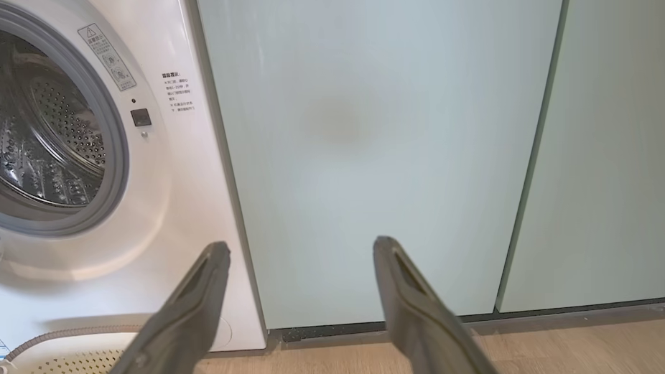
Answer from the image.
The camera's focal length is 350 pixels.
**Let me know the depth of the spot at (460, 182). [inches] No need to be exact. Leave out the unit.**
21

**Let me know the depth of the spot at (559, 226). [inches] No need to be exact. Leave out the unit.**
22

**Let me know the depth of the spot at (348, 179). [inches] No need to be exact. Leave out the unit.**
20

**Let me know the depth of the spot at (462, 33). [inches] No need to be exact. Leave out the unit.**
17

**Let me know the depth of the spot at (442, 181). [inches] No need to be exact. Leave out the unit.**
20

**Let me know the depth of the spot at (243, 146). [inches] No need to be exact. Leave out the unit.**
19

